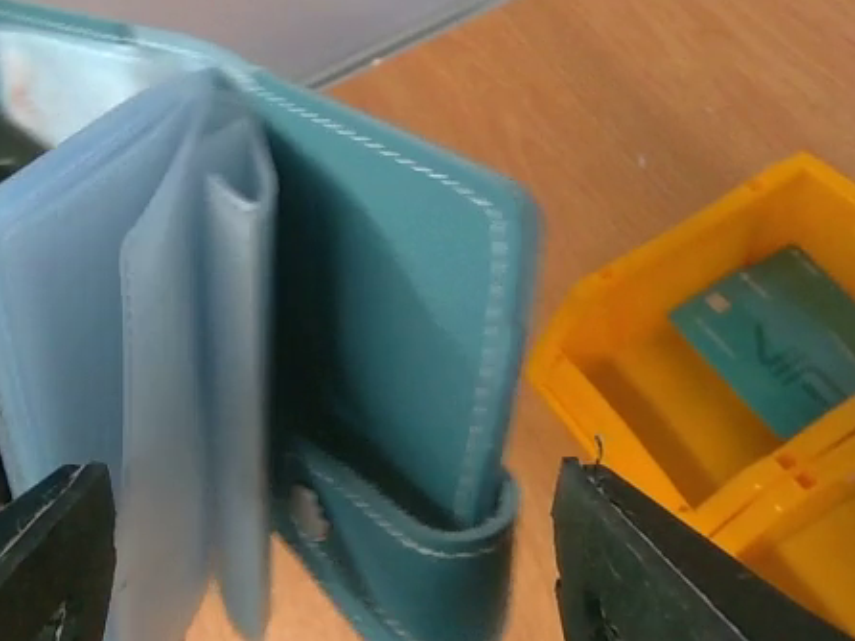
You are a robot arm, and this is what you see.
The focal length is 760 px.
Would a gripper starting at the left edge of the image have less or more risk of hitting the yellow bin at column 622, row 377 than one at the right edge?
Options: more | less
less
Should a centred tool travel away from or towards the left side of the frame to grab the yellow bin at column 622, row 377?
Options: away from | towards
away from
